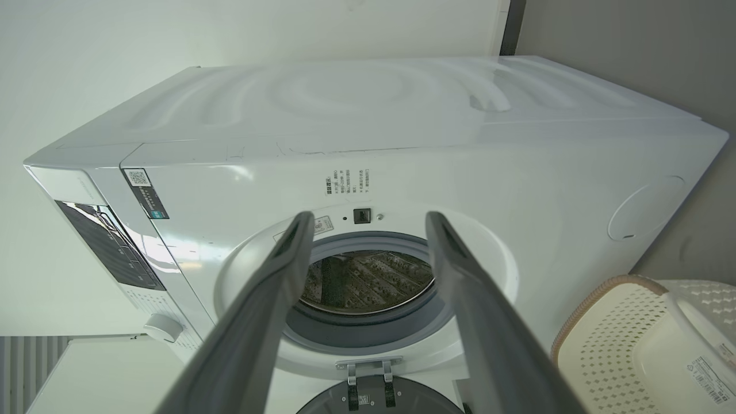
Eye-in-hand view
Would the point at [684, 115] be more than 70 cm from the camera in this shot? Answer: nope
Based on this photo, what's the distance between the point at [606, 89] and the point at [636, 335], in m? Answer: Estimated: 0.428 m.
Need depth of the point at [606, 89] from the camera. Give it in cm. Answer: About 47.8 cm from the camera.
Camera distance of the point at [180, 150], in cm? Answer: Looks like 30.1 cm.
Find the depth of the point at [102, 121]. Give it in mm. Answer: 377 mm from the camera.
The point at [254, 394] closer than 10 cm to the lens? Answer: yep
